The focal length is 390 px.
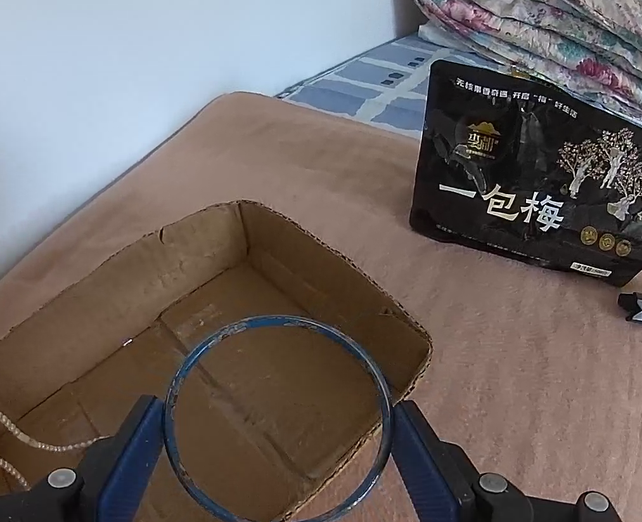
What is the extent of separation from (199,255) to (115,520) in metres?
0.213

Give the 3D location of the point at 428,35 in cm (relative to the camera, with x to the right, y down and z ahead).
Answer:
(28.6, -57.5, 85.1)

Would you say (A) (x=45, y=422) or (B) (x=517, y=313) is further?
(B) (x=517, y=313)

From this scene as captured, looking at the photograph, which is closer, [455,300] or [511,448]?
[511,448]

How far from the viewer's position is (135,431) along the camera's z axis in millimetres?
85

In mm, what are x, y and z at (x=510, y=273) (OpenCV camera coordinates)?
(161, 7, 304)

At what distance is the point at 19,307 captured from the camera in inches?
10.26

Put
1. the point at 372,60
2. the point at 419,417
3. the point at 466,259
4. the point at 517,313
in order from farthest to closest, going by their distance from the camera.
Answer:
the point at 372,60
the point at 466,259
the point at 517,313
the point at 419,417

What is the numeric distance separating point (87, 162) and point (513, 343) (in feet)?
1.417

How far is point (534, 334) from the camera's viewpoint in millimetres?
262

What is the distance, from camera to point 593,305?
28.2cm

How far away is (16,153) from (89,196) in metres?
0.106

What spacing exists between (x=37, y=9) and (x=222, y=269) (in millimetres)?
304

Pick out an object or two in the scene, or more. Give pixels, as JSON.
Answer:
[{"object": "blue bangle", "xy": [372, 366]}]

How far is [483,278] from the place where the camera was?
11.75 inches

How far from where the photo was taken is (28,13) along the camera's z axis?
22.3cm

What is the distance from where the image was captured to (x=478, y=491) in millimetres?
70

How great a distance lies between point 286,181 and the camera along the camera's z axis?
1.243ft
